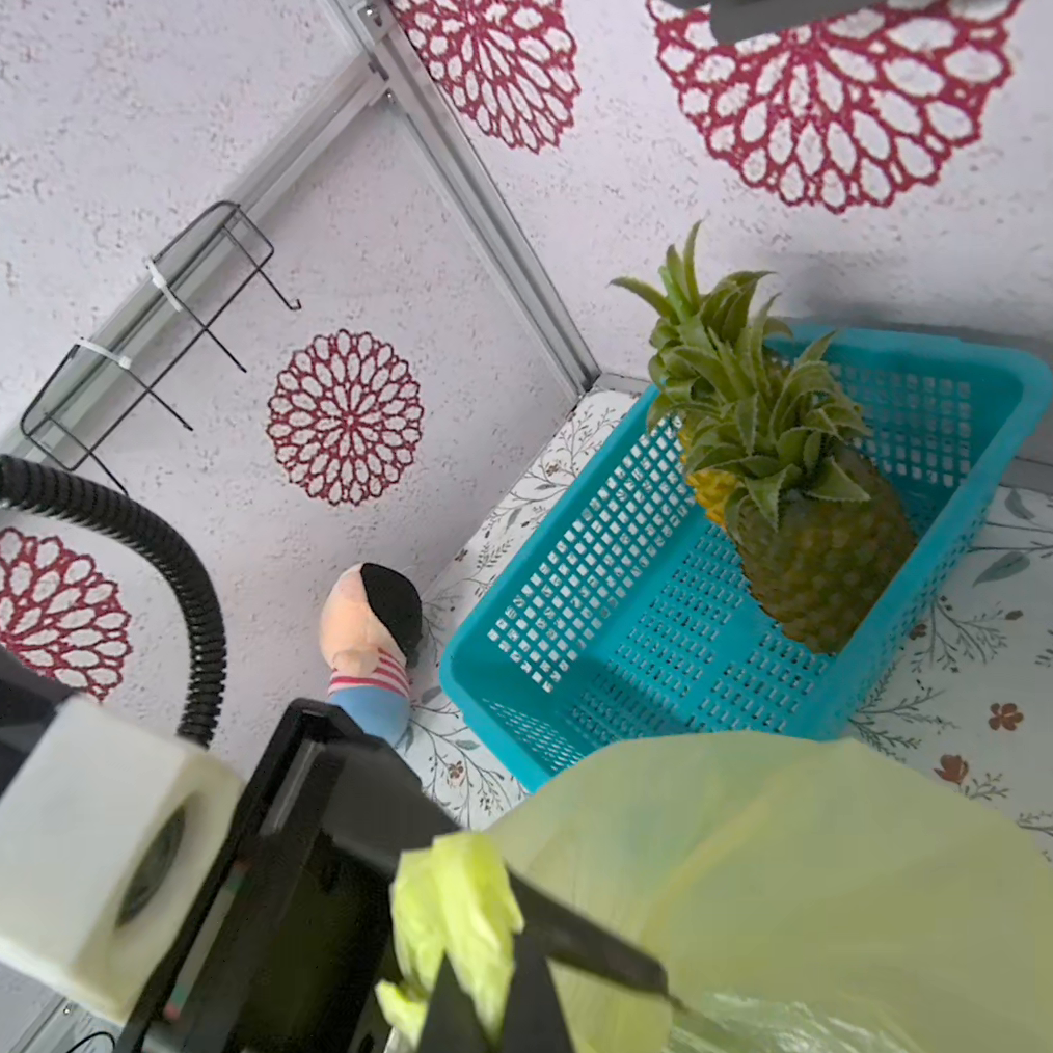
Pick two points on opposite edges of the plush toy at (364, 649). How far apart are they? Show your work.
Real size ≈ 8.8 cm
Opposite edges: (320, 642), (413, 658)
Apparent size = √((413 − 320)² + (658 − 642)²) = 94 px
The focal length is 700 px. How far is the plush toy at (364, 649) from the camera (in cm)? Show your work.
Distance from the camera = focal length × real size ÷ apparent size = 700 × 8.8 ÷ 94 = 65.5 cm
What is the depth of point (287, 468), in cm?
71.2
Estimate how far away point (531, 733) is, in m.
0.511
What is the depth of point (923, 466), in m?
0.475
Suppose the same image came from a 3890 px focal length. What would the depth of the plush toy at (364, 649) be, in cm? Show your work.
Distance from the camera = focal length × real size ÷ apparent size = 3890 × 8.8 ÷ 94 = 364.2 cm
